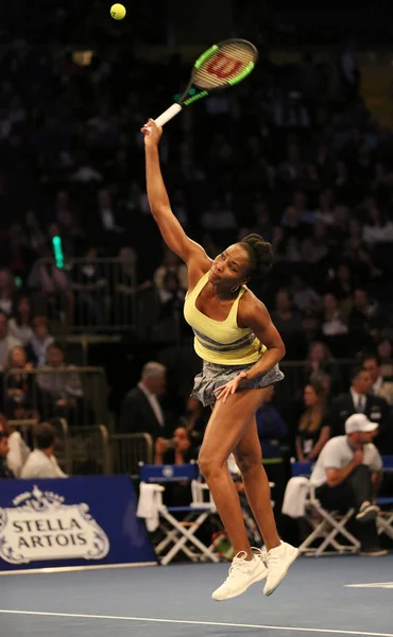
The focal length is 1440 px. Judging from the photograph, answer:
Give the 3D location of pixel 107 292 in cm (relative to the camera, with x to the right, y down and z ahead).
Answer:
(-122, -36, 1986)

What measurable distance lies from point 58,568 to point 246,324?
592cm

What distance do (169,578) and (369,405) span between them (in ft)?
12.7

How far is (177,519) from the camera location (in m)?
15.3

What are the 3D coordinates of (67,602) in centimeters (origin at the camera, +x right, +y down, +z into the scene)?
(-100, 219, 1111)

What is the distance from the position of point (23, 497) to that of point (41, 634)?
5.31 m

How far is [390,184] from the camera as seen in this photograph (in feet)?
80.8

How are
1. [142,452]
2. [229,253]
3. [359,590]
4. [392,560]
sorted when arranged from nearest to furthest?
[229,253]
[359,590]
[392,560]
[142,452]

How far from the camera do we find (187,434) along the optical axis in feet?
51.8

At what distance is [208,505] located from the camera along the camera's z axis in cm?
1467

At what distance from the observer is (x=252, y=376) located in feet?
29.5

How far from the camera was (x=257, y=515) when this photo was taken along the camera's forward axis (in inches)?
368

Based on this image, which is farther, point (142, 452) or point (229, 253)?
point (142, 452)

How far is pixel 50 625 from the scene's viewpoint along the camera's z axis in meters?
9.47

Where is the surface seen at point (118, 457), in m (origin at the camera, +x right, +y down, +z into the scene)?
(-0.91, 1.62, 16.88)

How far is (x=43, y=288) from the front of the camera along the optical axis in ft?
64.4

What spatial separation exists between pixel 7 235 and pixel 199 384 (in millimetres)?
11843

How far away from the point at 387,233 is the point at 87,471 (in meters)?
8.53

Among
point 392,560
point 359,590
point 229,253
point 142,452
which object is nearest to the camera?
point 229,253

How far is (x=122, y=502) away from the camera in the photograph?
1460 centimetres

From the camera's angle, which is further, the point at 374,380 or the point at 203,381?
the point at 374,380

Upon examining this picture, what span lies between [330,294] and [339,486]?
6004 mm

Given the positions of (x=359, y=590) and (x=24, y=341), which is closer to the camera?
(x=359, y=590)
